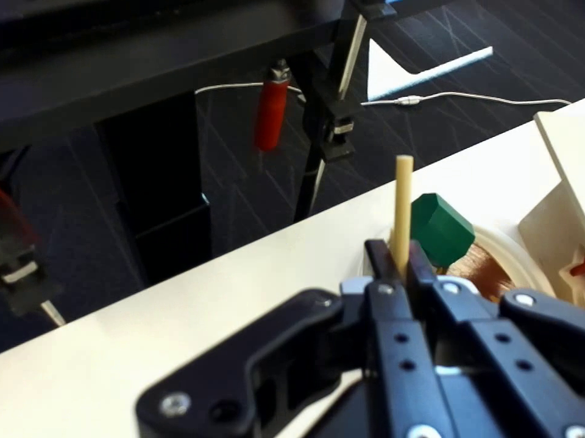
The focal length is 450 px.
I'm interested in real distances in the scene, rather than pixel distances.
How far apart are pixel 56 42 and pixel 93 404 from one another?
0.626 feet

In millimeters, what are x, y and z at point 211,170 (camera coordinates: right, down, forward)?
(-243, -145, 1353)

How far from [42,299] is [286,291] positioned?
14.6cm

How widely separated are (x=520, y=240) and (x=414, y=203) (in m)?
0.112

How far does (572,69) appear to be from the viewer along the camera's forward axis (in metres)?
1.918

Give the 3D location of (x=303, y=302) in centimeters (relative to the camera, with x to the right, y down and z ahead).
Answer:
(0.3, 2.2, 12.0)

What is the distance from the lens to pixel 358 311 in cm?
12.4

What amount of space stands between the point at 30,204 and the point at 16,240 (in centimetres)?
116.1

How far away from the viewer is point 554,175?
412 mm

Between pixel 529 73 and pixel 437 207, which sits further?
pixel 529 73

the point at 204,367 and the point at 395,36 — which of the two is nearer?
the point at 204,367

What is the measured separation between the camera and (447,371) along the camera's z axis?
3.83 inches

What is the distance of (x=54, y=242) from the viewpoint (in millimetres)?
1154

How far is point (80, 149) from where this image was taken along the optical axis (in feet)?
4.350

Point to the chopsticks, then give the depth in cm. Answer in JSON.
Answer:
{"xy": [401, 207], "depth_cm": 15.5}

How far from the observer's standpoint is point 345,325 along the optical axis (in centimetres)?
12.0

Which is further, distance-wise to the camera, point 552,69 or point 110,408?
point 552,69

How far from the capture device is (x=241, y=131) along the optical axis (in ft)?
4.755
